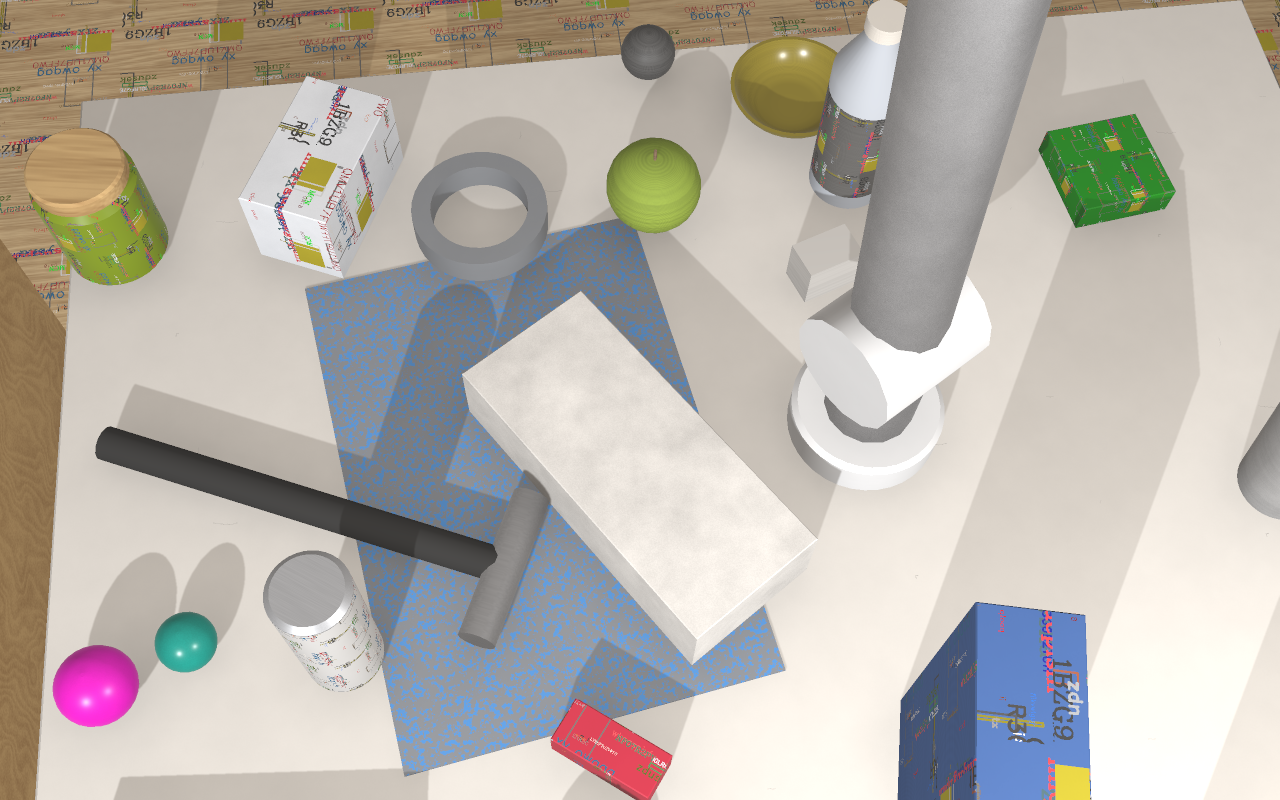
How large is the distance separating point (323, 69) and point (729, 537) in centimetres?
138.0

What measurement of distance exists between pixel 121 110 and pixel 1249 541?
942mm

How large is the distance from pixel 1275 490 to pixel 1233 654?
118 mm

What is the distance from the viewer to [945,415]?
1.013 meters

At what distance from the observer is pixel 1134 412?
1017 millimetres

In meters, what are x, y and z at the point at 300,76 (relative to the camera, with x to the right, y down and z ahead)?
(-0.506, -0.482, 2.023)

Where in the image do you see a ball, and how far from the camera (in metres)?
(648, 52), 1.112 metres

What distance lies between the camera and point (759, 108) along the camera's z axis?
113.4 cm

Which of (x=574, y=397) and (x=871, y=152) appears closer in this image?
(x=574, y=397)

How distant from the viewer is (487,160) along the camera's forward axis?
107.7cm

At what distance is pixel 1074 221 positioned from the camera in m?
1.090

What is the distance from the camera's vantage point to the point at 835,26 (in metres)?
2.089

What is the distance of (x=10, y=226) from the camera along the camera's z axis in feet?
6.208

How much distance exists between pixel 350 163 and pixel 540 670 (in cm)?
39.9

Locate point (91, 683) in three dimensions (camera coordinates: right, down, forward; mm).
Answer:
(-346, 179, 857)

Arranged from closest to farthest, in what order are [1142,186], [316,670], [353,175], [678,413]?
[316,670]
[678,413]
[353,175]
[1142,186]

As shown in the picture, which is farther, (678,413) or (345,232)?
(345,232)

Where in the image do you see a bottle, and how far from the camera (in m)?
(857,110), 0.989 m

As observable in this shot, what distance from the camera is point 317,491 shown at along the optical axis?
95.0 centimetres
